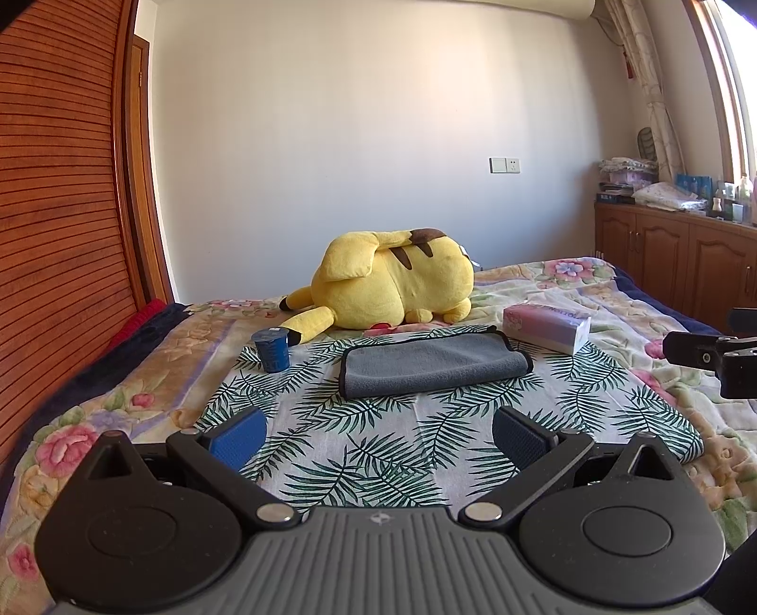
If a crop box centered on the pink tissue pack were slid until it was centered on the blue cup, would it slide right or left? left
Suppose the pink tissue pack and the blue cup trade spots. Would the pink tissue pack then be the one farther right in the image? no
